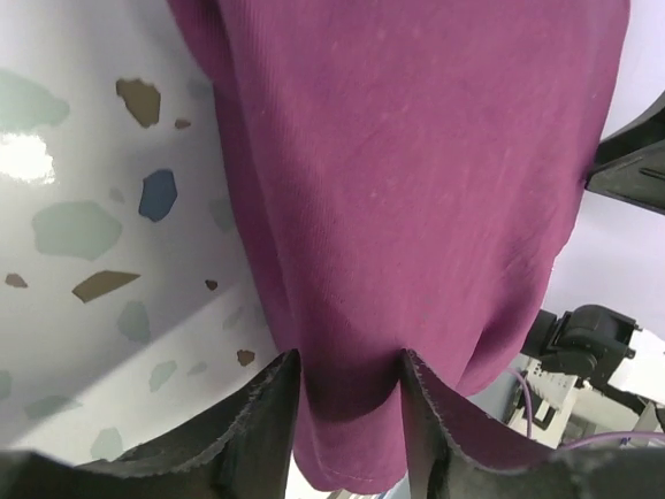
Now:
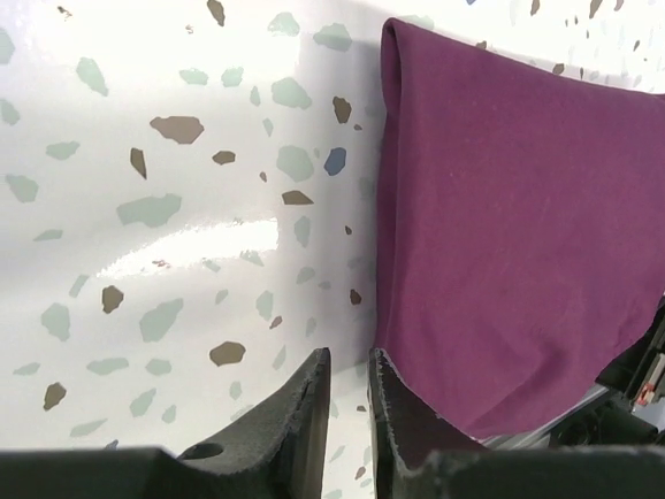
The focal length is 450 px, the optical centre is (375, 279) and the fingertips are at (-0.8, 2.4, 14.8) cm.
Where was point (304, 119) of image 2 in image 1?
[65, 143]
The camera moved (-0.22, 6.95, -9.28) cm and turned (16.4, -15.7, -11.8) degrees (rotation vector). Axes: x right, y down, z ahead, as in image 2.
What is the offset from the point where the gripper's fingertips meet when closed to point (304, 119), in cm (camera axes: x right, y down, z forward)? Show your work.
In image 1: (65, 143)
Lens distortion: small
Corrected for the turn = (65, 143) rotated by (-16.4, 15.7, 11.8) degrees = (247, 245)
Parallax in y = 245 - 119 = 126 px
Pixels from centre = 245 - 279 = -34 px
Depth = (focal length · move down - pixels from centre · move ahead) / parallax = (450 · 6.95 - (-34) · (-9.28)) / 126 = (3127.5 - 315.52) / 126 = 2811.98 / 126 = 22.3 cm
Right of the camera = (x - centre x) · depth / focal length = (304 - 375) · 22.3 / 450 = -3.5 cm
Down from the camera = (y - centre y) · depth / focal length = (119 - 279) · 22.3 / 450 = -7.9 cm
From the fingertips = (right, down, depth) - fingertips = (-3.5, -7.9, 22.3) - (-0.8, 2.4, 14.8) = (-2.7, -10.3, 7.5) cm
Between the fingers? no
